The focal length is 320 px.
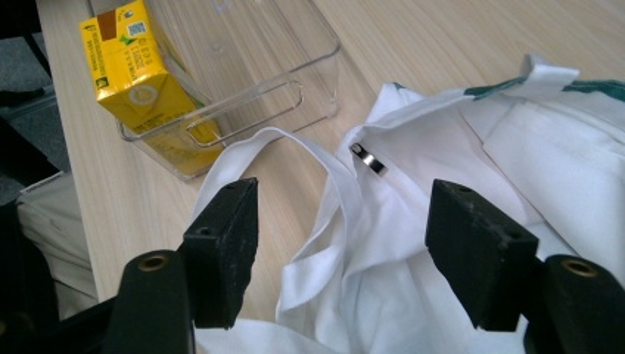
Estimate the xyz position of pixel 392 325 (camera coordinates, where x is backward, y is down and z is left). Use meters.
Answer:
(-0.203, 0.094, -0.051)

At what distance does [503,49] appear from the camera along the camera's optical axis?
29.1 cm

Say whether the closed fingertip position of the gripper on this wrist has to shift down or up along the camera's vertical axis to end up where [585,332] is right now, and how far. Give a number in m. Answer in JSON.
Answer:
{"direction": "down", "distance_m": 0.017}

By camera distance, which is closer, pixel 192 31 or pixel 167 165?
pixel 167 165

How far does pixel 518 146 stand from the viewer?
0.223 metres

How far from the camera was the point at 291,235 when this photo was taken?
0.809 ft

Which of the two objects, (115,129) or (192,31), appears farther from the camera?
(192,31)

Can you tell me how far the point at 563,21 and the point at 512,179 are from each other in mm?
184

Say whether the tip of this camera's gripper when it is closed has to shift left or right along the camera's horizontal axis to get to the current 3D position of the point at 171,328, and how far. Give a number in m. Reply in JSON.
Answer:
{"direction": "left", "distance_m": 0.030}

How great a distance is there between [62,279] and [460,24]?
1.574ft

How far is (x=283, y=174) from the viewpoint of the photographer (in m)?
0.266

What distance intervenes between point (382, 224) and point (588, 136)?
0.149 meters

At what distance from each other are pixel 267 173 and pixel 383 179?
9.5 cm

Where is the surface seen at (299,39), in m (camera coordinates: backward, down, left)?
(-0.318, -0.137, 0.012)

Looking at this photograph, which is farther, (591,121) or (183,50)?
(183,50)

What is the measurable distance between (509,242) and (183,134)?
202 millimetres

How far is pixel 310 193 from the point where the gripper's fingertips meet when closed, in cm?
14.6

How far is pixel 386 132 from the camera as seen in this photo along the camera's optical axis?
0.785 feet

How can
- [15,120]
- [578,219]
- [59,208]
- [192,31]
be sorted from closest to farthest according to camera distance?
[578,219]
[192,31]
[59,208]
[15,120]

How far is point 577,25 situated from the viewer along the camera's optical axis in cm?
29.3

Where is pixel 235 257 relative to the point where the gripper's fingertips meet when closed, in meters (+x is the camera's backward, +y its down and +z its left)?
(0.039, 0.012, 0.027)

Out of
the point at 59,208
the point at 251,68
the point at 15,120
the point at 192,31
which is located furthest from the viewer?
the point at 15,120

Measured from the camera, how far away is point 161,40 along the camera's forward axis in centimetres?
19.7

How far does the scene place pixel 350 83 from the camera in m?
0.292

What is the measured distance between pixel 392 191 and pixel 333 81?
0.121m

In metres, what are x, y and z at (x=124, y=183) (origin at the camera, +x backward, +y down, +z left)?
(-0.275, 0.006, 0.162)

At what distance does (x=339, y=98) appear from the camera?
0.287 metres
